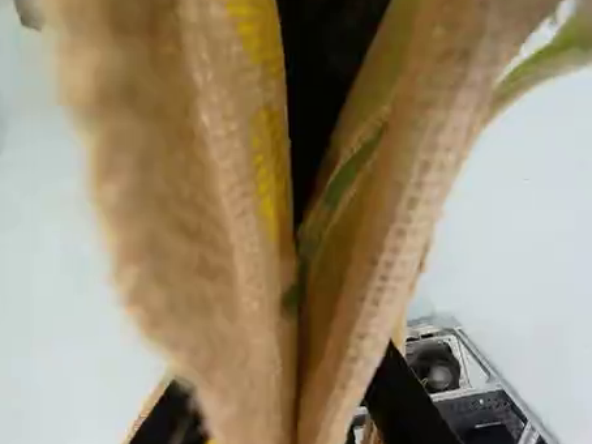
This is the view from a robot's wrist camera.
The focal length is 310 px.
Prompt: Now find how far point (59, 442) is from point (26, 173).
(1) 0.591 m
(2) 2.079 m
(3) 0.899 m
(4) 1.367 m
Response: 3

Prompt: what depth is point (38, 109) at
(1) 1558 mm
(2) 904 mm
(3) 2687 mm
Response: 2

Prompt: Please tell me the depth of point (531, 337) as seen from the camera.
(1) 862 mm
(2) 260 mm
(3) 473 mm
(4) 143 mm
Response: 1

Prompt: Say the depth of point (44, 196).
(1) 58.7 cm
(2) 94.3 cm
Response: 2

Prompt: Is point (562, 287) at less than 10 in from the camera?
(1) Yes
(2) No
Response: 2

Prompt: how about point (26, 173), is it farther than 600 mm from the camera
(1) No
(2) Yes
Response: 2

